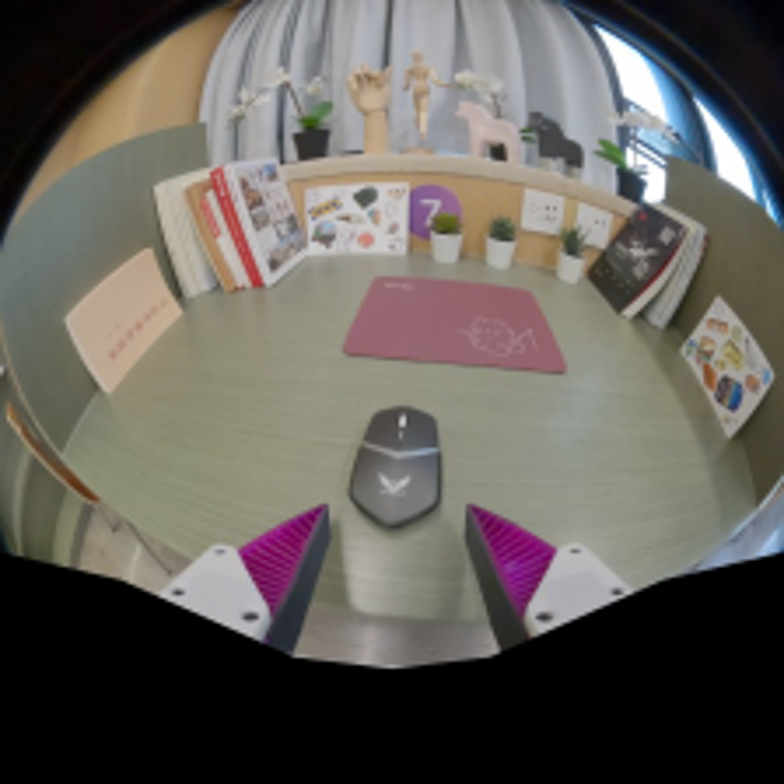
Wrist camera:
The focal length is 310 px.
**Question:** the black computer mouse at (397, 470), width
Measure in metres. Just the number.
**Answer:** 0.059

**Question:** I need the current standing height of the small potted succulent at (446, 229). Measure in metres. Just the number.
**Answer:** 0.086

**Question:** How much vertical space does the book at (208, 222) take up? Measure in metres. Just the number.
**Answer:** 0.219

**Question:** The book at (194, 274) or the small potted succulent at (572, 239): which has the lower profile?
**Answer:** small potted succulent

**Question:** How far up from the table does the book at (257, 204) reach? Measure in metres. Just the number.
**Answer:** 0.224

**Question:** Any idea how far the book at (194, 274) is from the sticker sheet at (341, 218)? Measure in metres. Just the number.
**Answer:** 0.318

